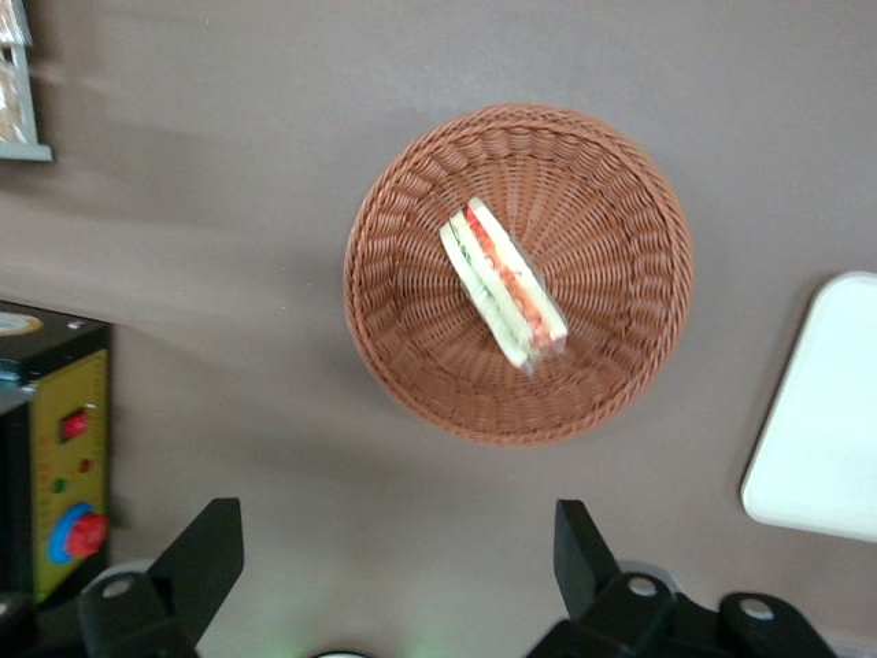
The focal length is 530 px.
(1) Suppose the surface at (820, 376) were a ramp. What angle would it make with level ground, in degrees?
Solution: 1 degree
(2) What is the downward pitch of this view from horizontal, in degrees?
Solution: 74 degrees
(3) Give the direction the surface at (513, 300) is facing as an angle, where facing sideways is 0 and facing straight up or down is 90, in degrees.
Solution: 43 degrees
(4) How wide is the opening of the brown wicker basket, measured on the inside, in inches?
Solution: 10.8 in
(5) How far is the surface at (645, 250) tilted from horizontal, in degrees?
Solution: 63 degrees
